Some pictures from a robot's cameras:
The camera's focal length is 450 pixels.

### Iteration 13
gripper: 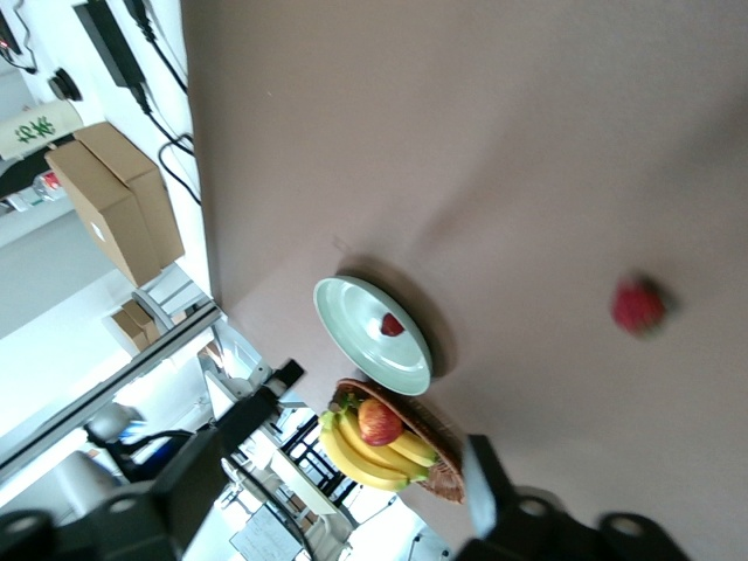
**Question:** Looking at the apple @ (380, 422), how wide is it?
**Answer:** About 70 mm.

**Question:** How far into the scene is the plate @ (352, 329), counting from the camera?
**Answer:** About 633 mm.


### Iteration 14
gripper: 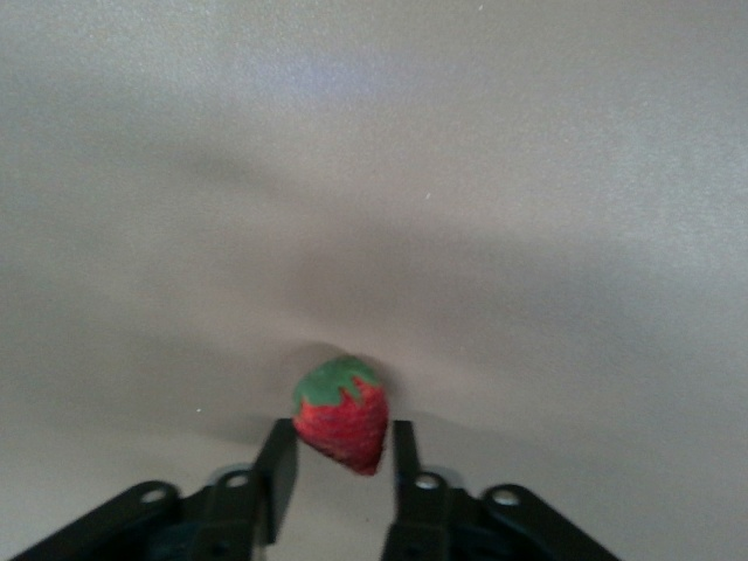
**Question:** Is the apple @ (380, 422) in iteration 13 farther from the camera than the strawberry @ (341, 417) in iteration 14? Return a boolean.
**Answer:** True

